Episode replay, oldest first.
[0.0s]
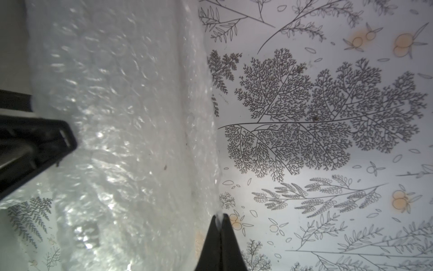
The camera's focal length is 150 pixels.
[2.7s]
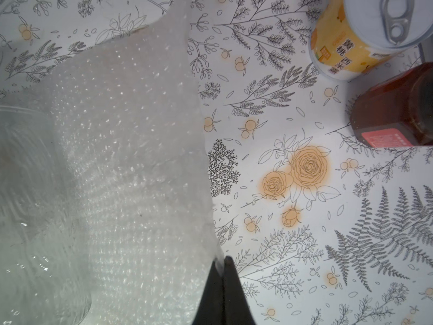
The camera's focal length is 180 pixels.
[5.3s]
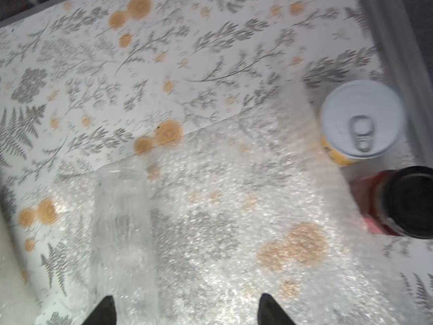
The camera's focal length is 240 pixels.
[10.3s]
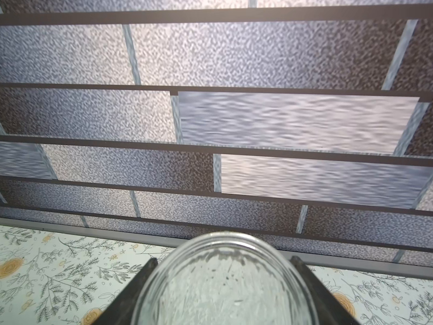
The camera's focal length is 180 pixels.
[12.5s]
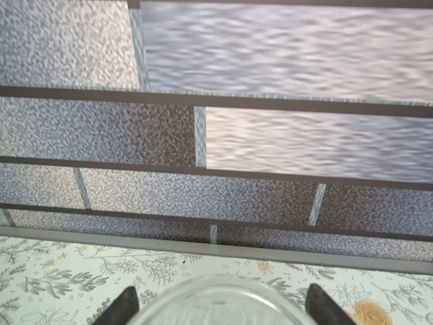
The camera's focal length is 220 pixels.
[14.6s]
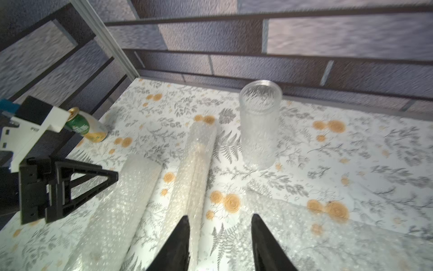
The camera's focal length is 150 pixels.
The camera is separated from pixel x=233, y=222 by 34 cm.
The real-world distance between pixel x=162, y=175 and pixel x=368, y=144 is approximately 53 cm.
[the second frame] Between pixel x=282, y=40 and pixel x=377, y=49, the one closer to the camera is pixel x=377, y=49.
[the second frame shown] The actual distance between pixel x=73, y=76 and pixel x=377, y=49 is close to 29 cm.
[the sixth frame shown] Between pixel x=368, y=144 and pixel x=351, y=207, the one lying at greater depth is pixel x=368, y=144.
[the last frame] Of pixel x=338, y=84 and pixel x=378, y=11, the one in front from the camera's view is pixel x=378, y=11.
